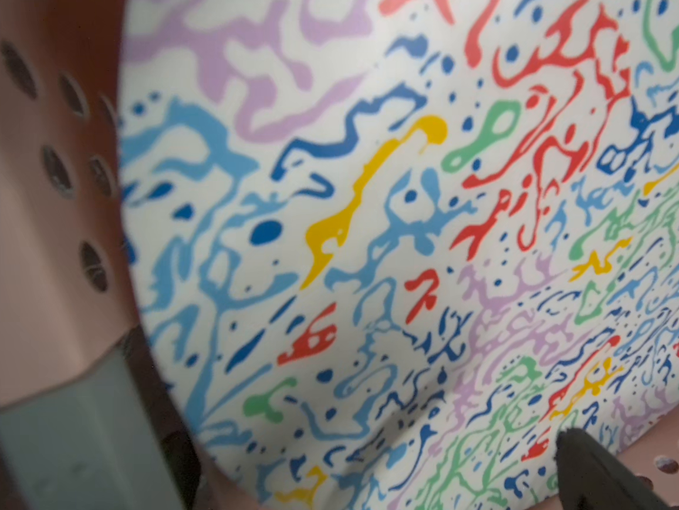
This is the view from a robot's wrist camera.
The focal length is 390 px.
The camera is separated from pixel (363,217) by 7.7 cm.
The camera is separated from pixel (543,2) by 6.5 cm.
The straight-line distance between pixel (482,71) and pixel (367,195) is 3.0 cm.
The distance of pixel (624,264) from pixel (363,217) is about 9.1 cm.
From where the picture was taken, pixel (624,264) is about 11.4 cm away.
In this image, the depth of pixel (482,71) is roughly 6.9 cm.
